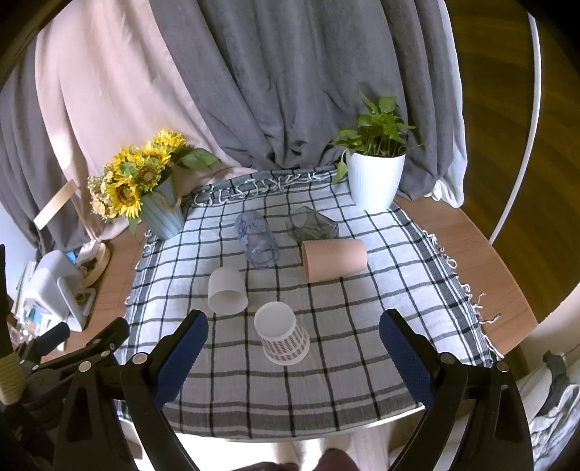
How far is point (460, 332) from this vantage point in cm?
28.4

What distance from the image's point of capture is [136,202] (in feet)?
1.233

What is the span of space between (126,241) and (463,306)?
929 mm

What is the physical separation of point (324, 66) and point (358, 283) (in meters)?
0.519

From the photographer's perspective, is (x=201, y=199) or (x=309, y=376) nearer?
(x=309, y=376)

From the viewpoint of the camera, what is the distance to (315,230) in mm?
431

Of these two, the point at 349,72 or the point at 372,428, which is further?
the point at 349,72

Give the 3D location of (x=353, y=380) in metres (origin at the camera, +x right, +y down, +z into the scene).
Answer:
(0.088, 0.192, 0.275)

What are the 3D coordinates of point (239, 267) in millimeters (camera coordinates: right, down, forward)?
(-112, 38, 455)

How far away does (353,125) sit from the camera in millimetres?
547

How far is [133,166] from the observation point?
370 millimetres

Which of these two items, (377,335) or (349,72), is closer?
(377,335)

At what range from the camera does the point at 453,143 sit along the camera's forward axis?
1.368ft

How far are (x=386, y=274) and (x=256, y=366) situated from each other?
0.921 ft

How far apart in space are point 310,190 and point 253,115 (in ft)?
0.870

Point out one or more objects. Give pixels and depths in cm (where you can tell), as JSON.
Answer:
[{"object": "white plant pot", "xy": [375, 180], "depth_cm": 45.3}, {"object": "sunflower pot", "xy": [161, 213], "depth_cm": 49.3}, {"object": "checked paper cup", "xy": [283, 335], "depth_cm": 25.0}, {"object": "pink cup", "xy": [334, 258], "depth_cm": 36.6}, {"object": "checked cloth", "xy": [326, 391], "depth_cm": 27.0}, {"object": "dark glass", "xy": [312, 224]}]

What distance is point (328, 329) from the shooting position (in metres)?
0.340

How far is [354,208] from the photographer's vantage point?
54.3cm
